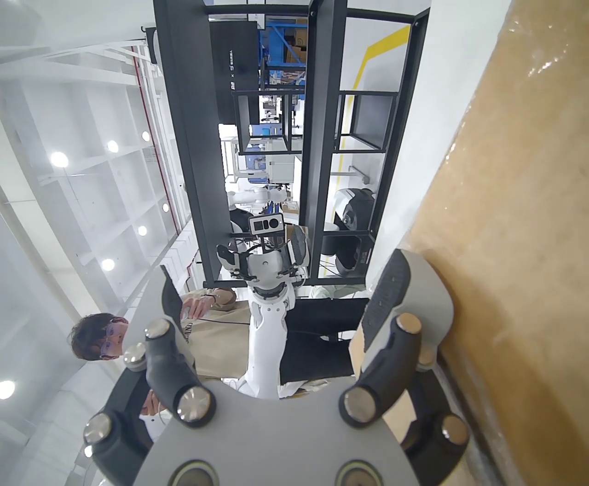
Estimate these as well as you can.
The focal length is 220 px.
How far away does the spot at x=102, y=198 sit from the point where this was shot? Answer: It's about 3.9 meters away.
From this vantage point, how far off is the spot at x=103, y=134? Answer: I'd estimate 3.7 meters.
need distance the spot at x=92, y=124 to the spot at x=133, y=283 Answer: Somewhere around 3.0 meters.
